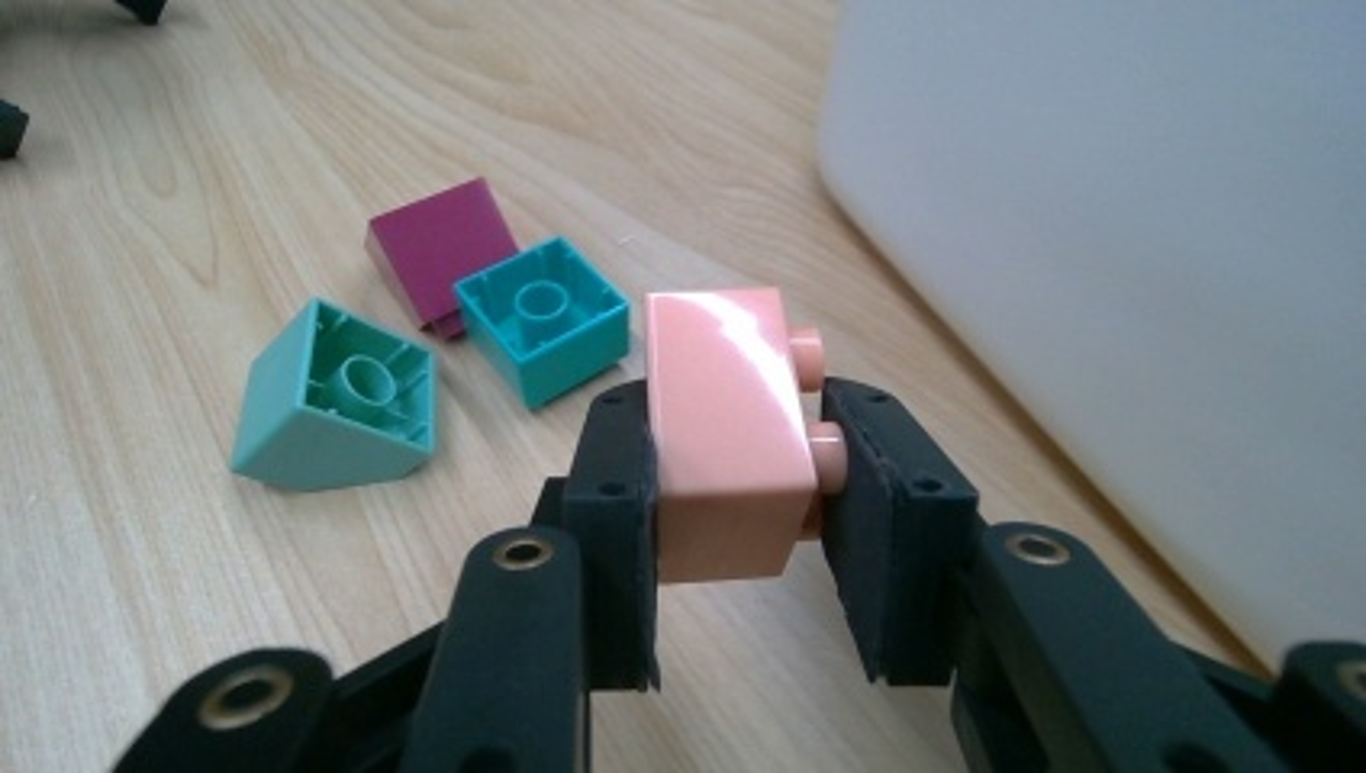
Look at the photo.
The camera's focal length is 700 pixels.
Is the blue block near (339, 407) less than 0.02m wide from edge to edge? Return a boolean.
false
Which way in the image, up or down, should the robot move the pink block near (442, 236) to put it at the blue block near (339, 407)?
down
